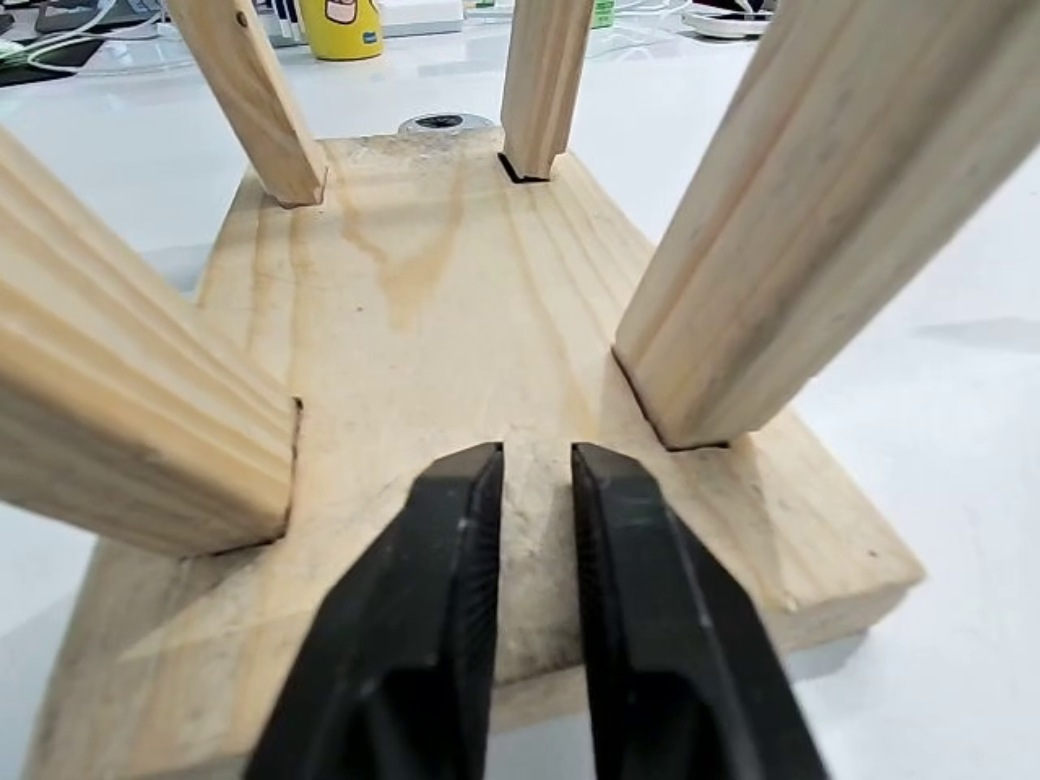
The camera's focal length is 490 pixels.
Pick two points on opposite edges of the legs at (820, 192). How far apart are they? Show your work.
Physical size ≈ 4.2 cm
Endpoints: (730, 106), (911, 279)
Size in the image = √((911 - 730)² + (279 - 106)²) = 250 px
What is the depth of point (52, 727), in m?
0.072
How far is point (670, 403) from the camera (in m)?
0.108
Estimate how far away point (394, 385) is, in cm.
12.2
